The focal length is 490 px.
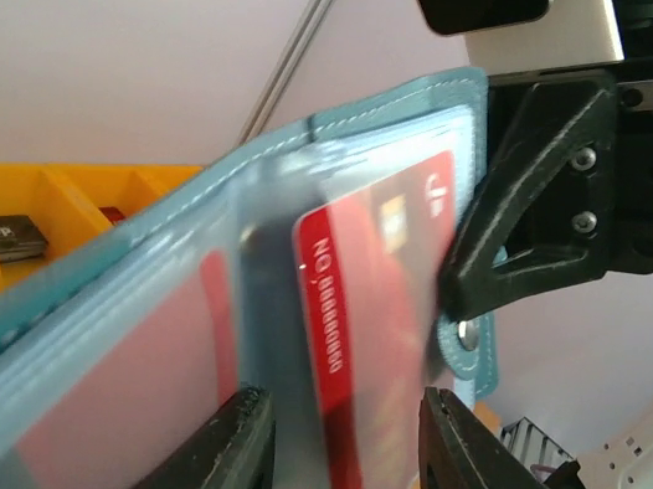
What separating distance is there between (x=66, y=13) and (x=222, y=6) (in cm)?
23.5

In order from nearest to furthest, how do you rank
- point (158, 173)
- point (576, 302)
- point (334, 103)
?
1. point (158, 173)
2. point (576, 302)
3. point (334, 103)

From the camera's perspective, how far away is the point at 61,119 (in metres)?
0.66

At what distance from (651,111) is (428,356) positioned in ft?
0.36

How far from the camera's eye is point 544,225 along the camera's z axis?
0.16 m

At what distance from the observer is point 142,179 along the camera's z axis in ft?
2.06

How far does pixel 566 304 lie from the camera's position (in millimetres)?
751

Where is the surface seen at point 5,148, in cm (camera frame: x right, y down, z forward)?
(-40.9, -12.3, 62.7)

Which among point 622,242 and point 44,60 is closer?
point 622,242

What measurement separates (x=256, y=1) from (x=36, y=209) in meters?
0.46

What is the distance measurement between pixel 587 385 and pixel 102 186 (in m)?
0.77

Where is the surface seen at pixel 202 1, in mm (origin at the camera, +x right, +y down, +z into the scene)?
(-177, -348, 697)

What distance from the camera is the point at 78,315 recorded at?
6.5 cm

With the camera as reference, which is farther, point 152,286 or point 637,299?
point 637,299

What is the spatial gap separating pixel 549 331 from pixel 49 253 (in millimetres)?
713

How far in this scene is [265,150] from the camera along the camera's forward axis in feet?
0.26

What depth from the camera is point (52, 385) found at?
0.07 meters

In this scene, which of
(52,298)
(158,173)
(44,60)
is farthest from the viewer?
(158,173)

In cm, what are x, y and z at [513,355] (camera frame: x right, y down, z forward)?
(31.2, 18.6, 80.0)

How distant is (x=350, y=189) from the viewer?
84 millimetres

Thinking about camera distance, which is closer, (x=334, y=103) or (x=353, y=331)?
(x=353, y=331)

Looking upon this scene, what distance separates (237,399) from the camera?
0.09 metres

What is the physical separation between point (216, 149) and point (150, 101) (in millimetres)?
211
